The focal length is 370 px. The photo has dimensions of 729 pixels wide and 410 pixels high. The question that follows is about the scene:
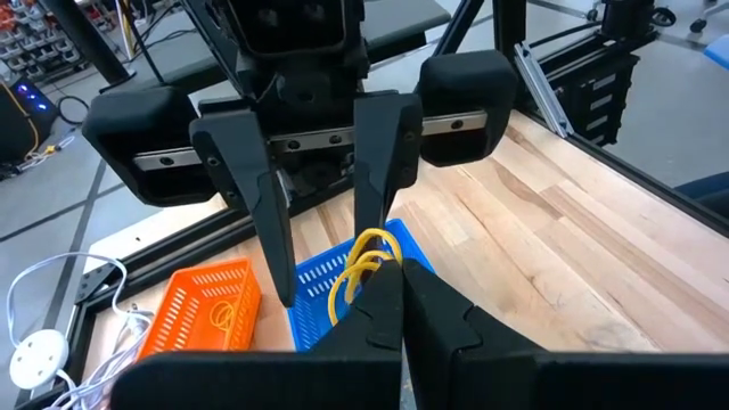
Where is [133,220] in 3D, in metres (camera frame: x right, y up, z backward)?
(-1.488, -0.074, -2.329)

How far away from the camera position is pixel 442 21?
80.4cm

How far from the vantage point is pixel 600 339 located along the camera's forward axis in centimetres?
33.3

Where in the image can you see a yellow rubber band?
(367, 259)

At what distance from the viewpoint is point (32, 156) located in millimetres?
3551

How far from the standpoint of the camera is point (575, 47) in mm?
642

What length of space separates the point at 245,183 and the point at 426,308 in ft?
0.33

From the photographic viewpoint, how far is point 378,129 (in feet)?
0.50

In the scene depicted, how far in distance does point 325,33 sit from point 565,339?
0.34m

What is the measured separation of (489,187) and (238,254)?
37.3cm

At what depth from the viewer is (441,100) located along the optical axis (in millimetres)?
169

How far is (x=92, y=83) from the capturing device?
439.8cm

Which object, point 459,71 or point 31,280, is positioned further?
point 31,280

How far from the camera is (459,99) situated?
0.17 metres

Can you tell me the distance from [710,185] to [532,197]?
550 mm

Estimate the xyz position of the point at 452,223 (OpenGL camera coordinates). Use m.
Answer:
(0.109, -0.019, -0.476)

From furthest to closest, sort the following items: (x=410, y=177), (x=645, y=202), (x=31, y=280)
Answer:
(x=31, y=280) → (x=645, y=202) → (x=410, y=177)

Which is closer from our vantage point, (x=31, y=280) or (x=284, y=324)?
(x=284, y=324)
